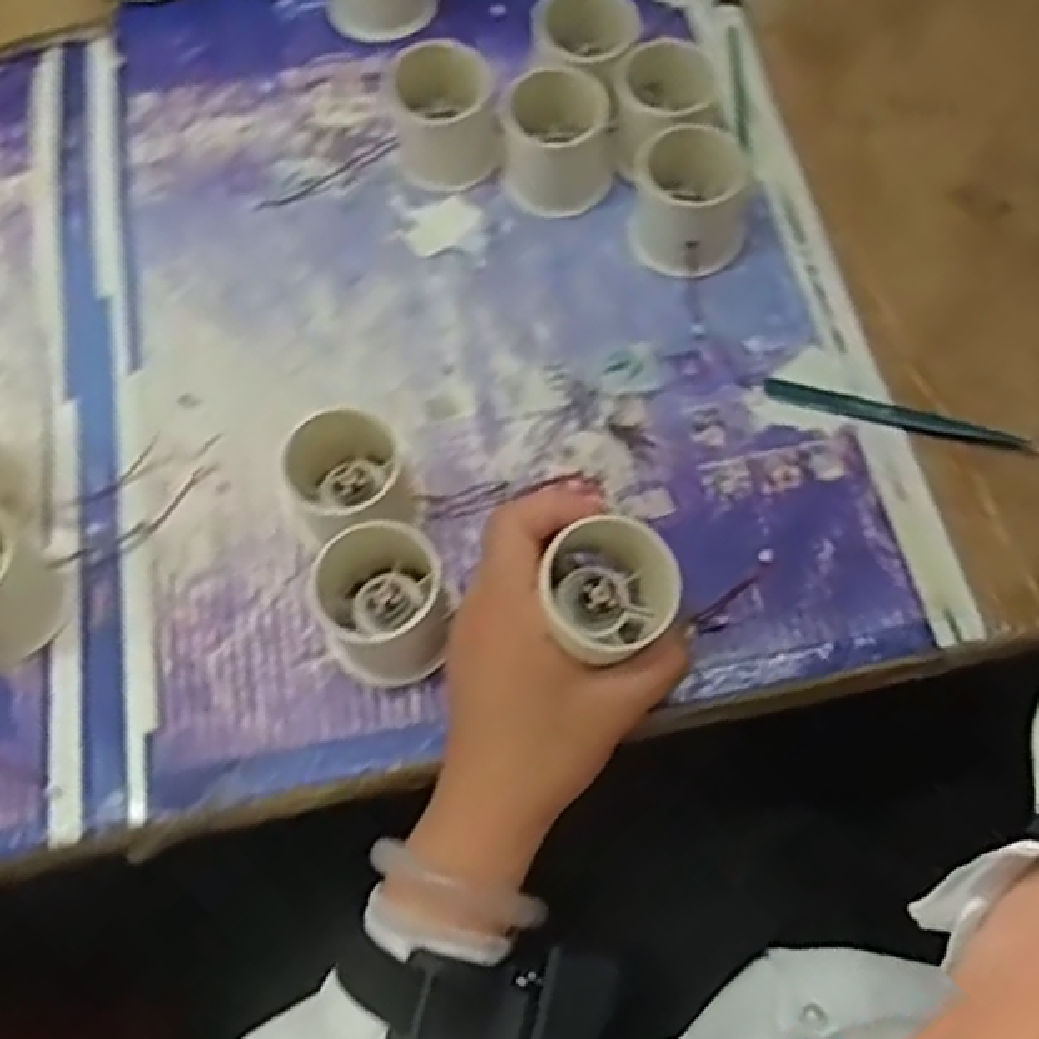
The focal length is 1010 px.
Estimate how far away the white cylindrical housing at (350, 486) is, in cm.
44.6
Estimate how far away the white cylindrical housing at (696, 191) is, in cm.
50.0
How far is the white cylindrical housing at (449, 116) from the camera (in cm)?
51.6
